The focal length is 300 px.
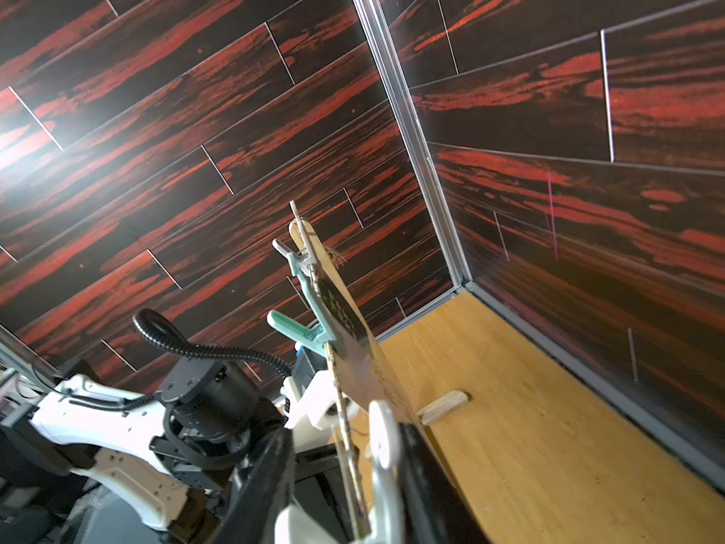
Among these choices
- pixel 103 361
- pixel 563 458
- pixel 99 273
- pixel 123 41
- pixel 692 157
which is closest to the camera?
pixel 692 157

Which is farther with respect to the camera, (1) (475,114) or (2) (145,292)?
(2) (145,292)

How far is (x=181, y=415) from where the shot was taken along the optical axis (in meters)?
0.252

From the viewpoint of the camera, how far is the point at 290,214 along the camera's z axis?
0.733 m

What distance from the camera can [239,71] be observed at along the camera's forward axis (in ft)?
1.964

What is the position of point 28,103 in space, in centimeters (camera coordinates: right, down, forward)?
(-62.9, -29.5, 51.9)

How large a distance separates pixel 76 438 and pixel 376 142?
2.356 feet

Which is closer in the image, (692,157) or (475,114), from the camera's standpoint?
(692,157)

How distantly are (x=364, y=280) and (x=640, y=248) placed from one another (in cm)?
58.9

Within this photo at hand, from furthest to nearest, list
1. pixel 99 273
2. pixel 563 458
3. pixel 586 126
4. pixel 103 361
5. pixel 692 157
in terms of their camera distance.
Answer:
pixel 103 361
pixel 99 273
pixel 563 458
pixel 586 126
pixel 692 157

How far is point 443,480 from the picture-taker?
0.068 metres

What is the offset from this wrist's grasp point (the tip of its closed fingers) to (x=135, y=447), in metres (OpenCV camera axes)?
(-0.243, 0.129, 0.220)

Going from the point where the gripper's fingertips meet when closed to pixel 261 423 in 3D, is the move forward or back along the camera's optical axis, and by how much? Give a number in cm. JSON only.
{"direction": "forward", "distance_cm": 16.5}

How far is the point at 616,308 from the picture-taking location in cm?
43.9

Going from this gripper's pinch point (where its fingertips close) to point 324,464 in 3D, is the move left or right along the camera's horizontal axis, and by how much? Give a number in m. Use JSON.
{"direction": "left", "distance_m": 0.021}

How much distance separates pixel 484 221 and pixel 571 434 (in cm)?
37.2

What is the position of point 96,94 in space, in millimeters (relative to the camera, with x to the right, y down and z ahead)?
(-514, -319, 543)

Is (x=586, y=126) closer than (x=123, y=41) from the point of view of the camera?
Yes

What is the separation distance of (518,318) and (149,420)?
2.358 ft

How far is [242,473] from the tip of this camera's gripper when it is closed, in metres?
0.210

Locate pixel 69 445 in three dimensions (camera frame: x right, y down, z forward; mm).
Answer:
(-379, 209, 364)

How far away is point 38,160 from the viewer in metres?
0.552

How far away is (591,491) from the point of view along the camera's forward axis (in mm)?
445

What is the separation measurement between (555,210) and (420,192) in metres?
0.403

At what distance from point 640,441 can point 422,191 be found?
0.583 metres

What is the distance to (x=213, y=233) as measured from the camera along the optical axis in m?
0.697

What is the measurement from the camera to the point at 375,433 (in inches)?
3.42
